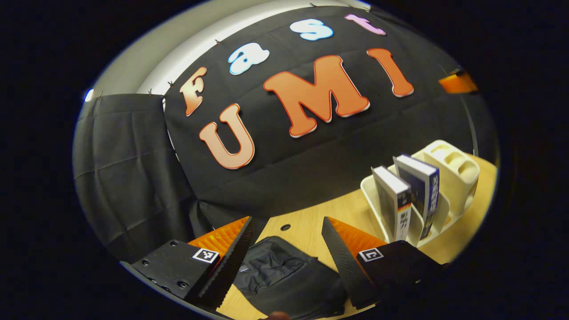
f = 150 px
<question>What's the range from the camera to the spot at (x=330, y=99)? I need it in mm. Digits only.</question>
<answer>497</answer>
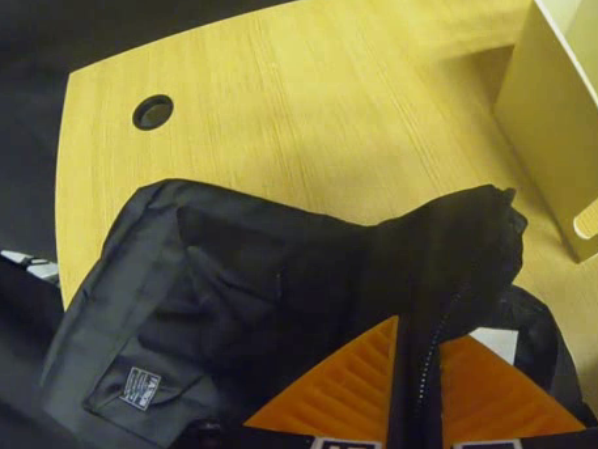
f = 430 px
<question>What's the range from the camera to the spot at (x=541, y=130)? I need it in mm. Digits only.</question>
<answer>333</answer>
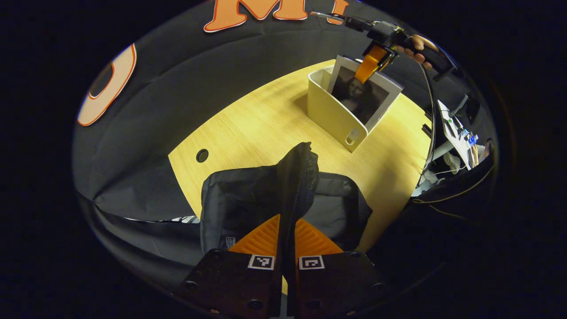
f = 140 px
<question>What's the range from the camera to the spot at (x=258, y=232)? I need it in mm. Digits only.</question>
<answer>103</answer>
